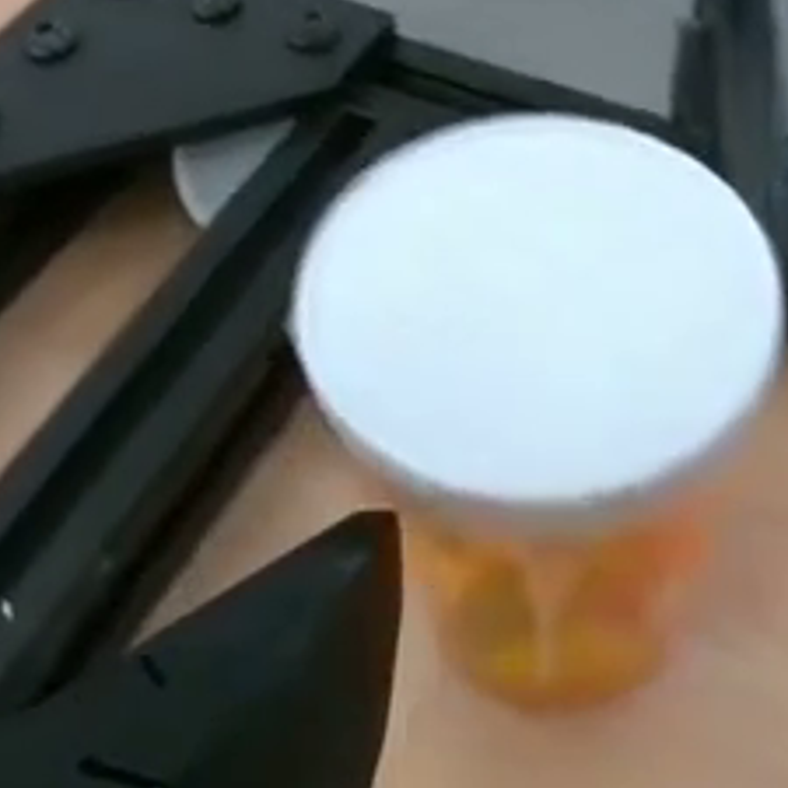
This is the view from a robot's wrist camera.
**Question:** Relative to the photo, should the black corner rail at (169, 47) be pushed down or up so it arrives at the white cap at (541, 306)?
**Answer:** Down

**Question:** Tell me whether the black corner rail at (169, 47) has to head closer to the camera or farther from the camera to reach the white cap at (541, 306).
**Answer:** Closer

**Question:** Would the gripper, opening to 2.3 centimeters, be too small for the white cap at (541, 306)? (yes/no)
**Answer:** Yes

